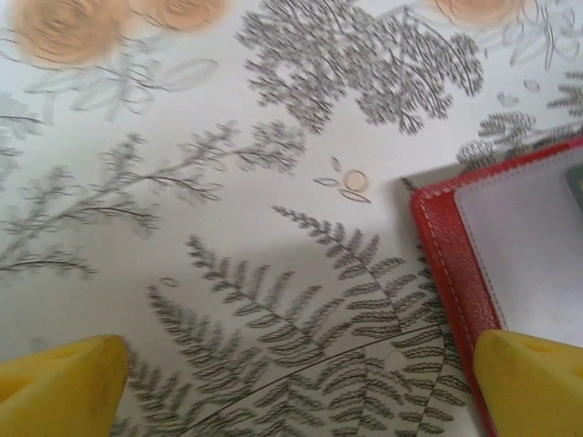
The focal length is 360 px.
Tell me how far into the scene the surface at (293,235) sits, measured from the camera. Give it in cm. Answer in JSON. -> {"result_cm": 11.5}
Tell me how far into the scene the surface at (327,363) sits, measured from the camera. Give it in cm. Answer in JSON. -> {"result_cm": 10.9}
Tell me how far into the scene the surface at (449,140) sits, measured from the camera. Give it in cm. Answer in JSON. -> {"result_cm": 12.0}
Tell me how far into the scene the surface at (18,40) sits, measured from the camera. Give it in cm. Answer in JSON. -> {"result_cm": 12.3}
